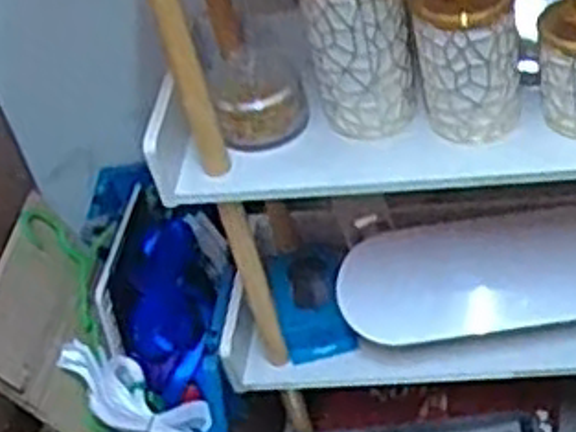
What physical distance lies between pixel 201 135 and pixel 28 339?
0.367 meters

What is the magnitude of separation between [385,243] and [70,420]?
43.8cm

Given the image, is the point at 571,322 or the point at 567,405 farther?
the point at 567,405

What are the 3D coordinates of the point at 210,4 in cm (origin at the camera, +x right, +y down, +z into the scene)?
(-8.2, -23.4, 122.7)

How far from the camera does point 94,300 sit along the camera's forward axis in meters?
1.429

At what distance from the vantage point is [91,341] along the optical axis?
4.578ft

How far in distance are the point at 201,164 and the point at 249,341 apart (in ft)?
0.920

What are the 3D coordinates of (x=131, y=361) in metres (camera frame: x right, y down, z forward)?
(-0.199, 0.191, 1.424)

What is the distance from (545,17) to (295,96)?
0.289m

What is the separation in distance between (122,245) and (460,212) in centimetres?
48.0

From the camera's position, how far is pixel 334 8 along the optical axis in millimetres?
1071

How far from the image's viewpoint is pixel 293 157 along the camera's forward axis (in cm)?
119.7

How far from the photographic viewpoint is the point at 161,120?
1164 mm

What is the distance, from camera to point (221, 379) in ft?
4.334

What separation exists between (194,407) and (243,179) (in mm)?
360

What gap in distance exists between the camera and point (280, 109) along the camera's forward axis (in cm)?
119.0

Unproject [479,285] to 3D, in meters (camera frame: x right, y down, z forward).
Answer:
(0.243, 0.089, 1.328)

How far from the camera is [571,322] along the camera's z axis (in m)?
1.308

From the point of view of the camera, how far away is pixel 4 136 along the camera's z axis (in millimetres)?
1770
